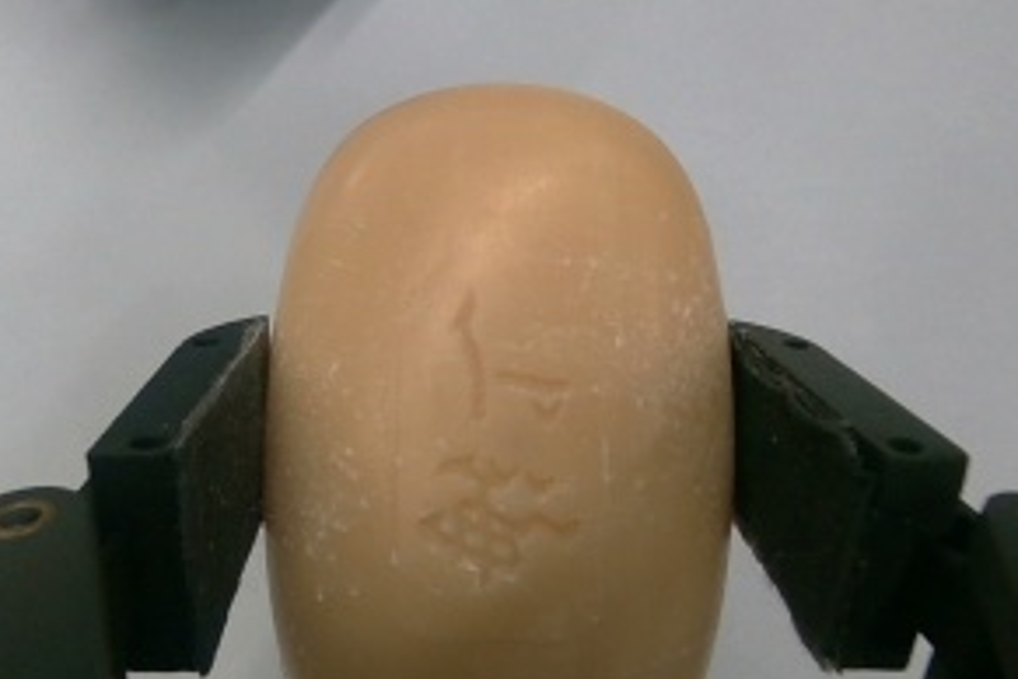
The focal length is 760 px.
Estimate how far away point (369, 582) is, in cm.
8.0
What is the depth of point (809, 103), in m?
0.191
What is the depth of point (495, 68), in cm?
19.6
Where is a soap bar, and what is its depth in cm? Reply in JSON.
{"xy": [498, 453], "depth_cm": 7.8}
